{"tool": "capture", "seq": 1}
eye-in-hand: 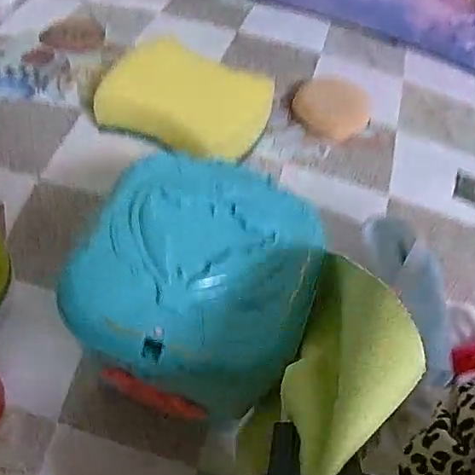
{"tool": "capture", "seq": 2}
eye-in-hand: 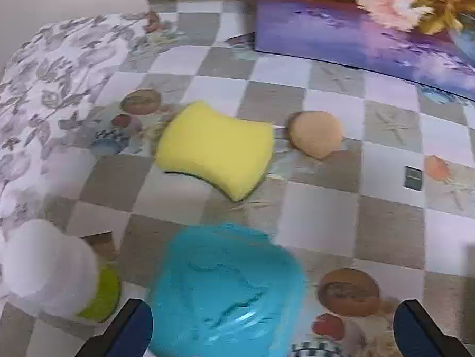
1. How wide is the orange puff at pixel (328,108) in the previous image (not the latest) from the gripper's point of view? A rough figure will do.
The true width of the orange puff at pixel (328,108) in the previous image (not the latest) is 0.05 meters.
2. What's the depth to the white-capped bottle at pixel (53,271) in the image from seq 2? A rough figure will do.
Looking through the camera, the white-capped bottle at pixel (53,271) in the image from seq 2 is about 0.15 meters away.
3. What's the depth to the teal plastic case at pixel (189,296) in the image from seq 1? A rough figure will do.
Measured from the camera, the teal plastic case at pixel (189,296) in the image from seq 1 is 0.16 meters away.
